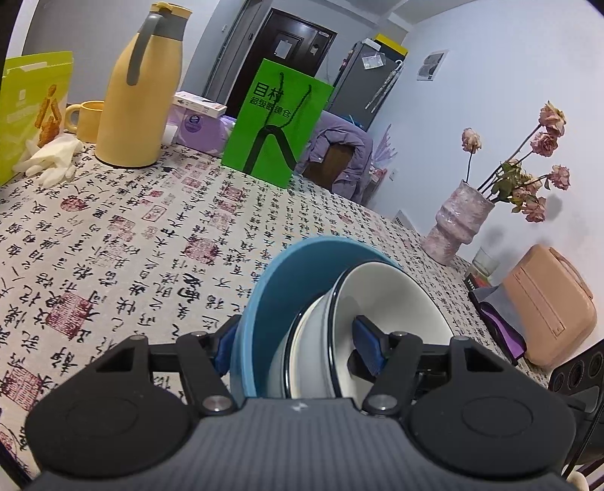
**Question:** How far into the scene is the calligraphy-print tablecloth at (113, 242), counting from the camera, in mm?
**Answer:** 302 mm.

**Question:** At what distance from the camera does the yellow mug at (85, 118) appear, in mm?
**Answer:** 426 mm.

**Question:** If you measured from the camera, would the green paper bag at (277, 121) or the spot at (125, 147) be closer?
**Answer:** The spot at (125, 147).

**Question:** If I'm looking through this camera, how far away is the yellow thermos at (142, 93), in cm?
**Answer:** 37.3 cm.

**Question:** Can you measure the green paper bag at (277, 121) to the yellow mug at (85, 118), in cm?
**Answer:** 44.7 cm.

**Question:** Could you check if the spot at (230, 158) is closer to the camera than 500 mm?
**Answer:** No.

